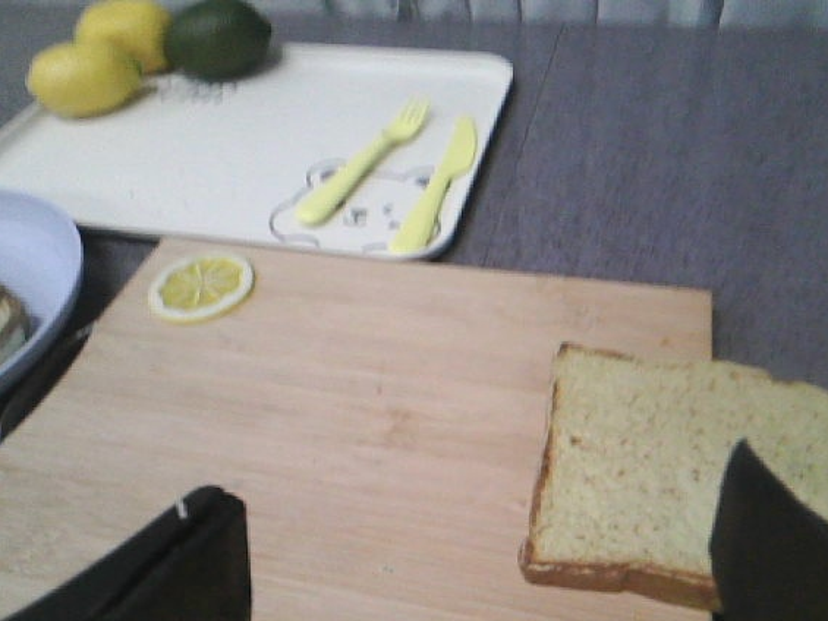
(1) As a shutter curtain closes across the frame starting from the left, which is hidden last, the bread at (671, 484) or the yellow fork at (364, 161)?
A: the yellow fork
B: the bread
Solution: B
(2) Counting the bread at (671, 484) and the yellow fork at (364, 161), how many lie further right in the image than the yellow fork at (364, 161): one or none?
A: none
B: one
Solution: B
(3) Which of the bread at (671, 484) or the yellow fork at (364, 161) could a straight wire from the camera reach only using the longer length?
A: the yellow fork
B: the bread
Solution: A
